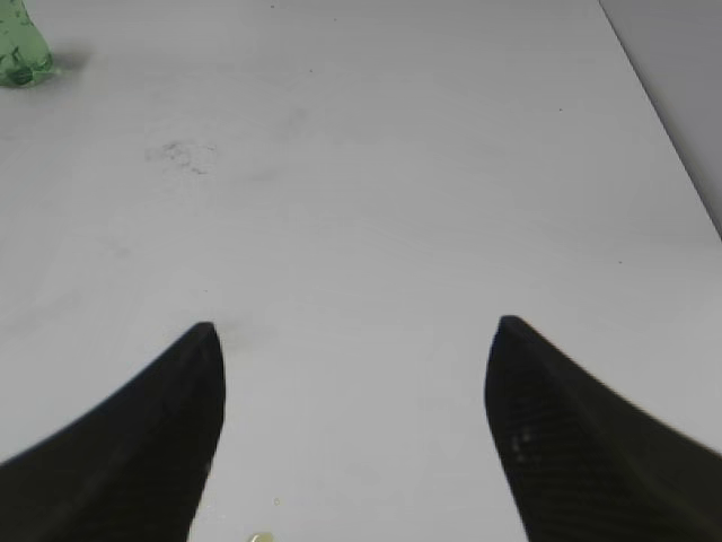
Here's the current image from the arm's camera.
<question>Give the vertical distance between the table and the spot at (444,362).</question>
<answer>0.0 cm</answer>
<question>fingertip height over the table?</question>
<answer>21.6 cm</answer>
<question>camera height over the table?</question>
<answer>32.8 cm</answer>
